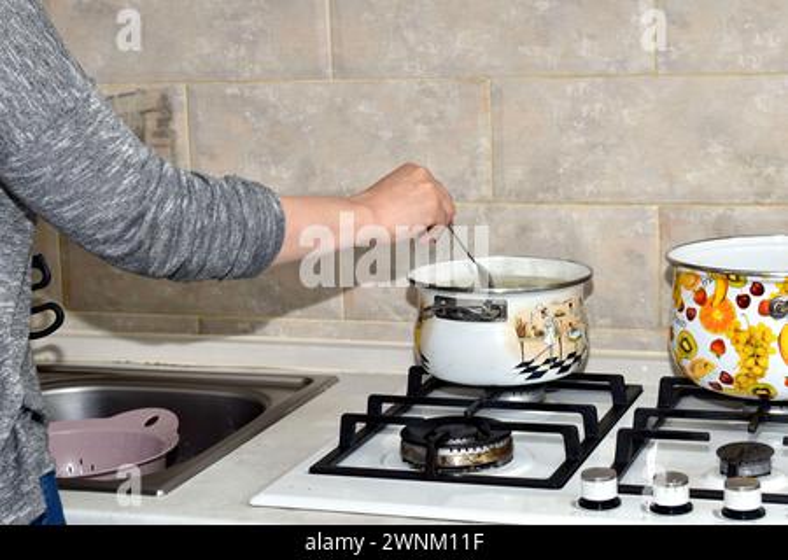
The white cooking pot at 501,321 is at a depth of 230 cm.
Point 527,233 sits 255 cm from the camera.
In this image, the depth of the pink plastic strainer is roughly 252 cm.
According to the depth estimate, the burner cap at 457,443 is 218 cm from the camera.
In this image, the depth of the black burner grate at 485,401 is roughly 234 cm.
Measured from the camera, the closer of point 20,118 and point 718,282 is point 20,118.
